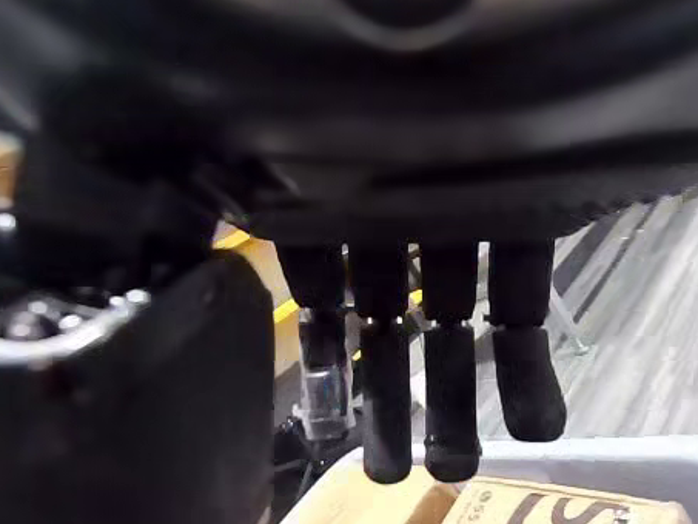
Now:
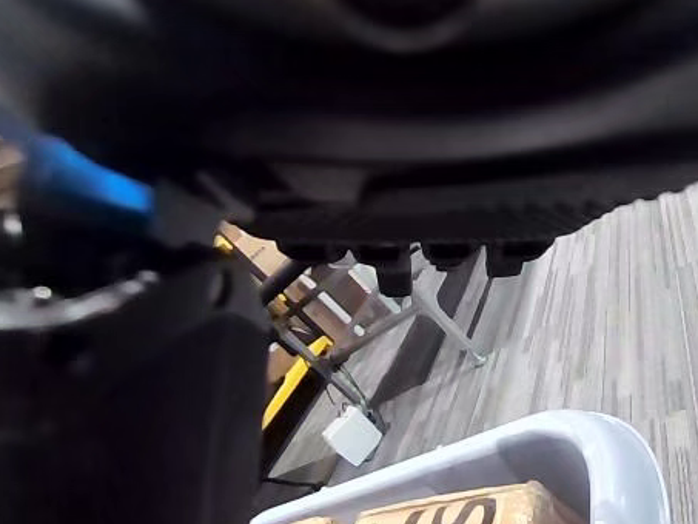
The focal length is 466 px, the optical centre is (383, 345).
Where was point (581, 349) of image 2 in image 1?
out of view
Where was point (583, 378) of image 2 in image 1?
[696, 395]
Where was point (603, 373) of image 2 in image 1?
out of view
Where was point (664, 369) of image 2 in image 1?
out of view
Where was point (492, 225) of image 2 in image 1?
on the gripper
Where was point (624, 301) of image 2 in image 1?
out of view
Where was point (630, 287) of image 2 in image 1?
out of view
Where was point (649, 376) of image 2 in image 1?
out of view
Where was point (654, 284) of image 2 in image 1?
out of view
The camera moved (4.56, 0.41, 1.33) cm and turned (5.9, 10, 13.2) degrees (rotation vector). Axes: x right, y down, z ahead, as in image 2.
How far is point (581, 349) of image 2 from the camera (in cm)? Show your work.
In image 1: out of view, so can't triangulate
Depth ≈ 126.2 cm
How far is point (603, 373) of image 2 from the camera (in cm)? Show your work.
In image 1: out of view, so can't triangulate
Depth ≈ 112.6 cm
